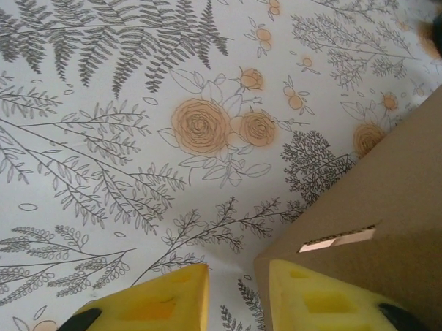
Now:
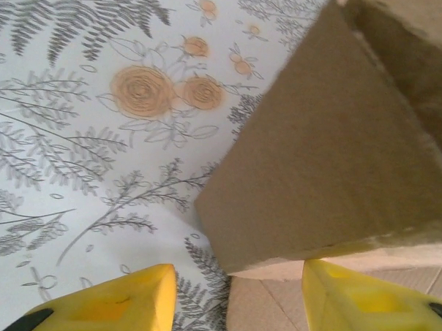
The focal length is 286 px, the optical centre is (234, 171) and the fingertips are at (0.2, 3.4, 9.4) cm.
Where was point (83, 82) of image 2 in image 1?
[145, 115]
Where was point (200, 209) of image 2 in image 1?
[255, 252]
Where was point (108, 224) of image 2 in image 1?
[167, 264]
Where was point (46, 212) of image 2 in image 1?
[110, 251]
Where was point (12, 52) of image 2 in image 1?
[79, 82]
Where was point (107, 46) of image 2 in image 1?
[169, 77]
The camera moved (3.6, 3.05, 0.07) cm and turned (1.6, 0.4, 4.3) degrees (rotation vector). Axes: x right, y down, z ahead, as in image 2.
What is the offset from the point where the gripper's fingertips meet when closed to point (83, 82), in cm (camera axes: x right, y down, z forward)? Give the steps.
Match in image 1: (145, 115)
Lens distortion: small
Without the rotation = (145, 115) rotated by (-1.6, -0.4, -4.3) degrees = (140, 130)
Parallax in x = 140 - 83 = 57 px
Pixels from centre = 140 - 234 = -94 px
Depth = (focal length · move right - pixels from centre · move ahead) / parallax = (286 · 3.6 - (-94) · 0.07) / 57 = (1029.6 - (-6.58)) / 57 = 1036.18 / 57 = 18.2 cm
Right of the camera ≈ -9.7 cm
Down from the camera ≈ -5.8 cm
Offset = (right, down, depth) - fingertips = (-9.7, -5.8, 18.2) - (0.2, 3.4, 9.4) = (-9.9, -9.2, 8.8) cm
Would the fingertips close on that exact spot? no
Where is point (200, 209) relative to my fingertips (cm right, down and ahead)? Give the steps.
Match in image 1: (255, 252)
Lens distortion: small
Without the rotation = (255, 252) rotated by (-1.6, -0.4, -4.3) degrees = (260, 259)
Parallax in x = 260 - 200 = 60 px
Pixels from centre = 260 - 234 = 26 px
Depth = (focal length · move right - pixels from centre · move ahead) / parallax = (286 · 3.6 - 26 · 0.07) / 60 = (1029.6 - 1.82) / 60 = 1027.78 / 60 = 17.1 cm
Right of the camera = (x - centre x) · depth / focal length = (200 - 234) · 17.1 / 286 = -2.0 cm
Down from the camera = (y - centre y) · depth / focal length = (209 - 171) · 17.1 / 286 = 2.3 cm
Offset = (right, down, depth) - fingertips = (-2.0, 2.3, 17.1) - (0.2, 3.4, 9.4) = (-2.2, -1.1, 7.7) cm
Would the fingertips close on that exact spot? no
